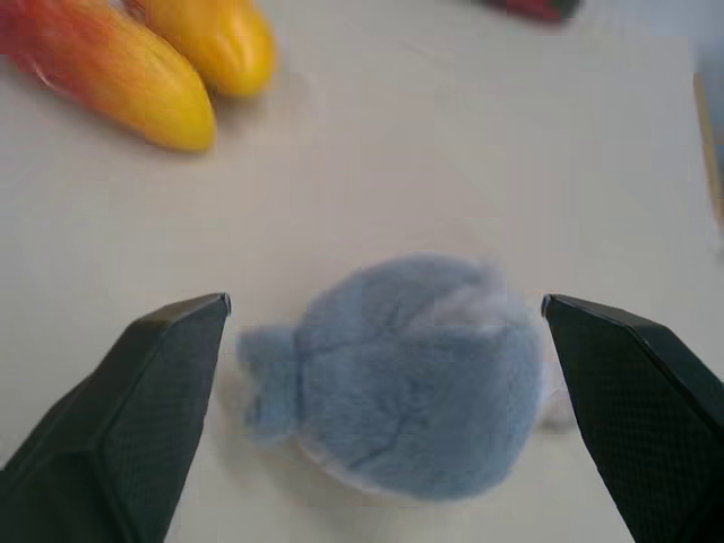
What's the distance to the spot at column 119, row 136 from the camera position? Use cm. 21.7 cm
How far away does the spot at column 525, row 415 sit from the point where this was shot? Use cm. 12.8 cm
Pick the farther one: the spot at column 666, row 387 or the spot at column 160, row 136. the spot at column 160, row 136
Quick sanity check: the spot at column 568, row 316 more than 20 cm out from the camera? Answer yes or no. no
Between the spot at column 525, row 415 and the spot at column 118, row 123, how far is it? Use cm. 21.9 cm
